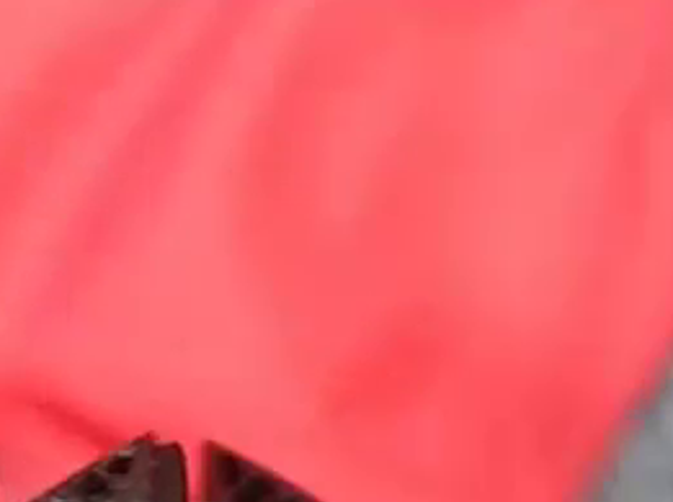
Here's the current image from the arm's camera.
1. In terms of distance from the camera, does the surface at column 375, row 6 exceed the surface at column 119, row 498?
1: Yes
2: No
1
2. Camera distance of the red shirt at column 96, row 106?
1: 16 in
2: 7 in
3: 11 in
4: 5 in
2
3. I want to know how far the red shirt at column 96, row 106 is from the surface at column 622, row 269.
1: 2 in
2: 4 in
2
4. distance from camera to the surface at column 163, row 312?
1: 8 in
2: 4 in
1
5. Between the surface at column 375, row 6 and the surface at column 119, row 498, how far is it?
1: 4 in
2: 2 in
1
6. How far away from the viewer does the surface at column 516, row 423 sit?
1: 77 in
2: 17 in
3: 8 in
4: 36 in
3
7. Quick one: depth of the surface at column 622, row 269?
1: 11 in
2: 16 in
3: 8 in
3
